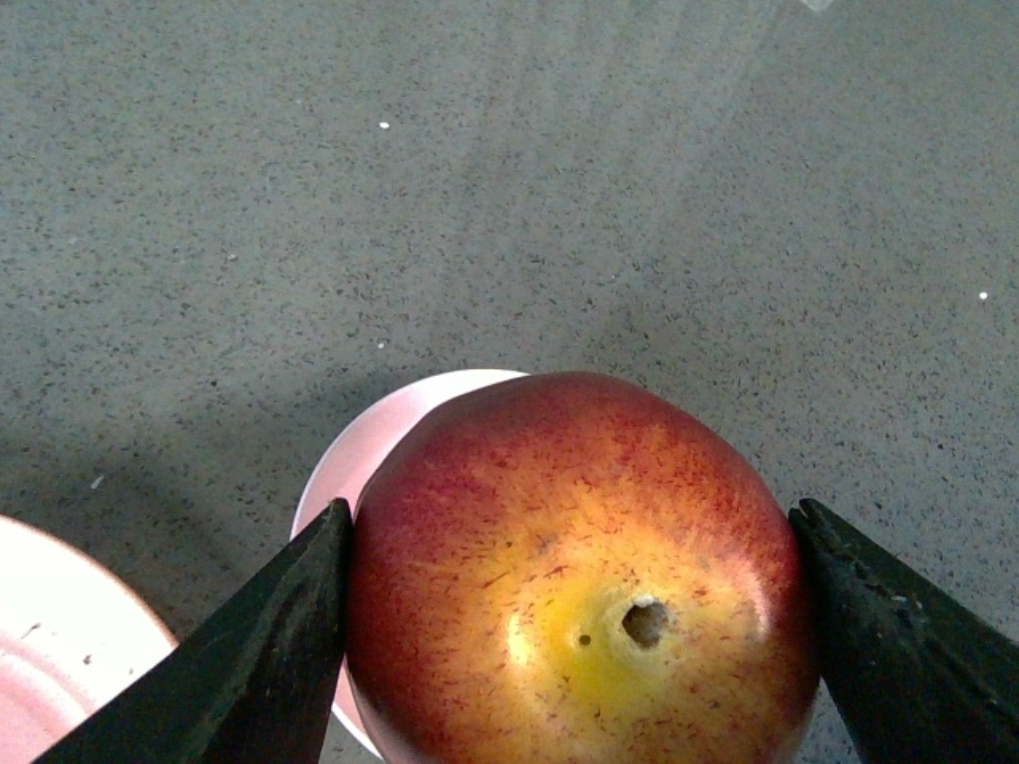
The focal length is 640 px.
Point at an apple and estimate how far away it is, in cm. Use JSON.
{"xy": [578, 588], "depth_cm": 7.9}
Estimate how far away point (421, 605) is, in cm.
7.9
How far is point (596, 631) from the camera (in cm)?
7.8
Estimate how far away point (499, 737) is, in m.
0.07
